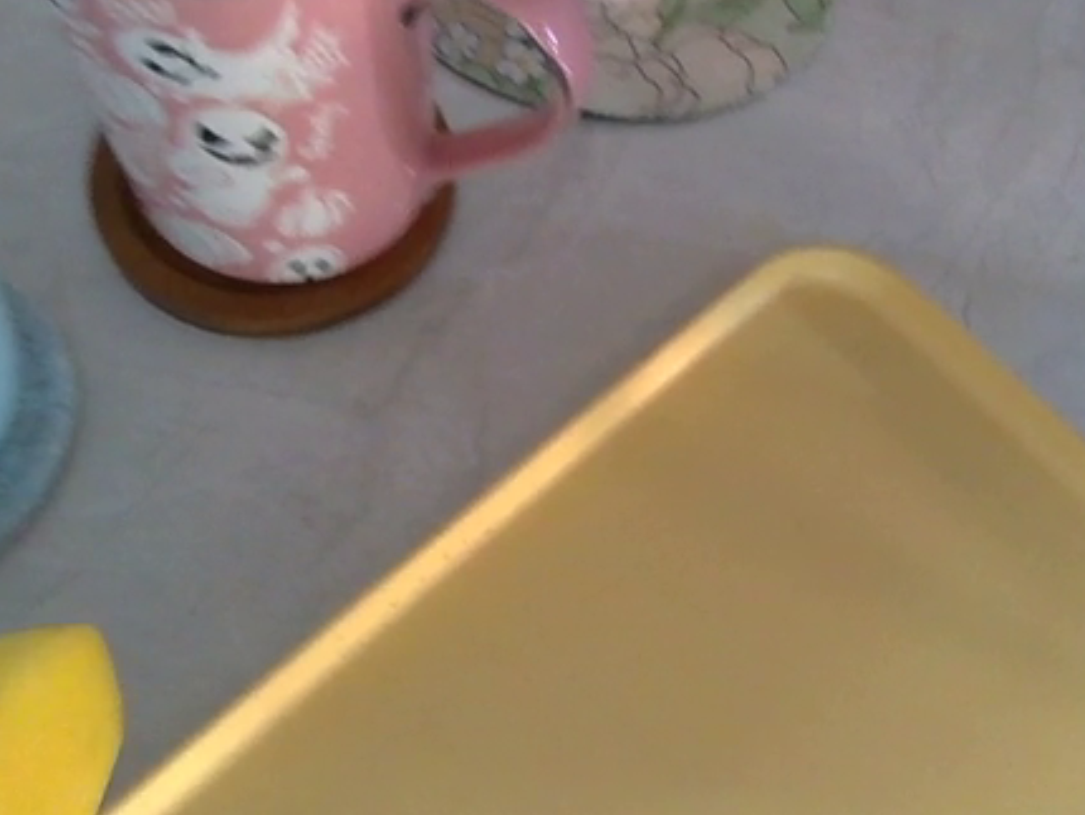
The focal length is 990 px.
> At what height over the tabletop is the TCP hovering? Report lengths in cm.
16.9
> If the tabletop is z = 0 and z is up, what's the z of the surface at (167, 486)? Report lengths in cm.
0.0
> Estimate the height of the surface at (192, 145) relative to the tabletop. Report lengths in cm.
7.7
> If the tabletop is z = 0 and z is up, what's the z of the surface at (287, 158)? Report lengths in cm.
7.2
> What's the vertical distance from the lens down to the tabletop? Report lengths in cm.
26.6
